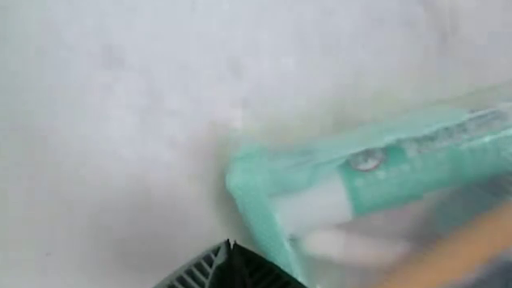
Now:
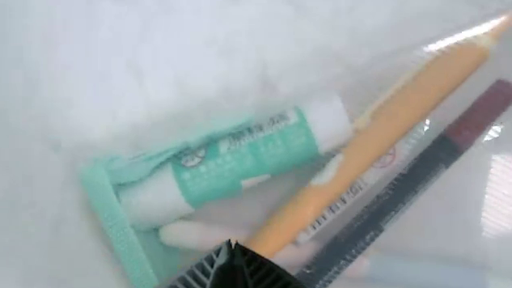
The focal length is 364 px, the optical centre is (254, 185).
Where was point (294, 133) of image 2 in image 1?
moved
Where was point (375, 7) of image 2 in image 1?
out of view
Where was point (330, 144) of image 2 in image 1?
moved
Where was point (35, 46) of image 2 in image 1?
out of view
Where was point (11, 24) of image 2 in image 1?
out of view
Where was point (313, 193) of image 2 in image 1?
moved
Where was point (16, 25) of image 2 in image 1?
out of view
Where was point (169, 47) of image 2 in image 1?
out of view
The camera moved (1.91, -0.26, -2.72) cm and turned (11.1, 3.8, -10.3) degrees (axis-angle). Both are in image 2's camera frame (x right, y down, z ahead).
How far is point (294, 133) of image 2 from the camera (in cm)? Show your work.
In image 1: it moved, so can't triangulate
Depth by eye ≈ 14.3 cm
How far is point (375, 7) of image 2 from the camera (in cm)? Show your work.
In image 1: out of view, so can't triangulate
Depth by eye ≈ 14.2 cm
